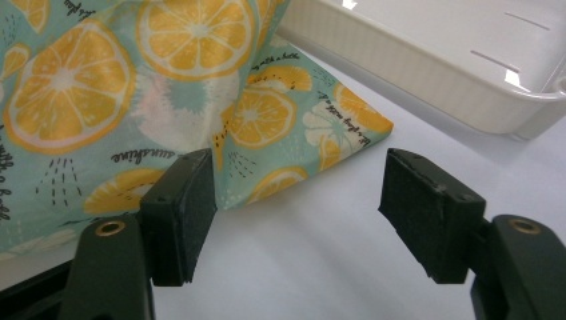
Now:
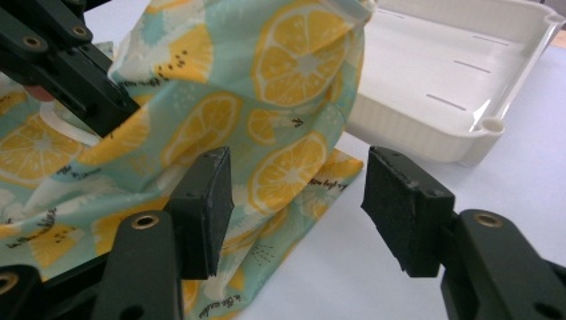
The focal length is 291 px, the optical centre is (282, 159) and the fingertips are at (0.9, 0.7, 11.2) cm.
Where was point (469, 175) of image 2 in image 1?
[521, 151]
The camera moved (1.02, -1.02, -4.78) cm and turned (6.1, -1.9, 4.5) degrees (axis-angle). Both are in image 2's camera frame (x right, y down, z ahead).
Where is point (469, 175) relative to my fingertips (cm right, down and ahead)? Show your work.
In image 1: (521, 151)
Lens distortion: small
Corrected for the turn = (521, 151) rotated by (-6.1, 1.9, -4.5) degrees = (537, 163)
Parallax in x = 537 - 469 = 68 px
Pixels from centre = 537 - 282 = 255 px
Depth = (focal length · move right - pixels from centre · move ahead) / parallax = (291 · 1.02 - 255 · (-4.78)) / 68 = (296.82 - (-1218.9)) / 68 = 1515.72 / 68 = 22.3 cm
Right of the camera = (x - centre x) · depth / focal length = (469 - 282) · 22.3 / 291 = 14.3 cm
Down from the camera = (y - centre y) · depth / focal length = (175 - 159) · 22.3 / 291 = 1.2 cm
From the fingertips = (right, down, depth) - fingertips = (14.3, 1.2, 22.3) - (0.9, 0.7, 11.2) = (13.4, 0.5, 11.1) cm
Between the fingers? no
